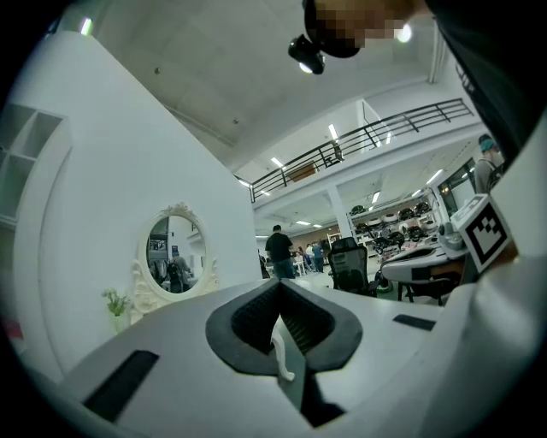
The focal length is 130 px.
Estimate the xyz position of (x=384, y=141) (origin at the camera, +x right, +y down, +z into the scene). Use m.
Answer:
(2.885, -2.053, 2.529)

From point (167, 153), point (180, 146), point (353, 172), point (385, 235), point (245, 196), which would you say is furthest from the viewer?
point (353, 172)

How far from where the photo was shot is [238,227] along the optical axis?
135.9cm

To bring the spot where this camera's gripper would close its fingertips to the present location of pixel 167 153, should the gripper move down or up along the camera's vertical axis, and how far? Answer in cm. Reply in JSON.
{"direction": "up", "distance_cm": 60.5}

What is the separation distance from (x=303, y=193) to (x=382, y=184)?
245.5 cm

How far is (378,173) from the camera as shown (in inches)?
99.96

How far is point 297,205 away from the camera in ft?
12.54

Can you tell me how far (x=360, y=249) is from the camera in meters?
1.40

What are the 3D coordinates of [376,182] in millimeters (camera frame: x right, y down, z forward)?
(3112, -1110, 3328)

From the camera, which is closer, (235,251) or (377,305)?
(377,305)

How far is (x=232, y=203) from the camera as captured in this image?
138.5cm

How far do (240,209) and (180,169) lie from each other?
75.8 centimetres

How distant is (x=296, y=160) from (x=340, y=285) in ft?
10.99

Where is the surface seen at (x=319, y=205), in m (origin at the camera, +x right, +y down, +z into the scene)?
(1.466, -0.431, 4.223)

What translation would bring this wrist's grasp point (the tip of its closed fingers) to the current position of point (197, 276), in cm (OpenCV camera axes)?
(-60.4, 39.3, 74.0)

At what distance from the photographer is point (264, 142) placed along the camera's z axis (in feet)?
14.46

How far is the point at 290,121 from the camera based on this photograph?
379.1 cm

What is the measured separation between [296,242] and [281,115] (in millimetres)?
5233

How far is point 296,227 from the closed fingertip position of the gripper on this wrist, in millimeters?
5532

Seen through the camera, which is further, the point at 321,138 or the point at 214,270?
the point at 321,138

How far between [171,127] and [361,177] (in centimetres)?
352.2

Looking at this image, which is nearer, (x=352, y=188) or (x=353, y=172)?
(x=353, y=172)

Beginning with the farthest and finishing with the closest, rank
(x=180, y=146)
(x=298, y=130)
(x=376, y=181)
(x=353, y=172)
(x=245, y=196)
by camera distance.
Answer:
1. (x=298, y=130)
2. (x=376, y=181)
3. (x=353, y=172)
4. (x=245, y=196)
5. (x=180, y=146)

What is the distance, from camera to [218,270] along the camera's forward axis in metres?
0.99

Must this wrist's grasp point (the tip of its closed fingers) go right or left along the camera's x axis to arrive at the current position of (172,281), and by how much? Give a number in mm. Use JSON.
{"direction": "left", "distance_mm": 708}

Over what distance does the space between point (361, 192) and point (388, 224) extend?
200.4 centimetres

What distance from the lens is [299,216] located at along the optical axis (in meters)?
5.14
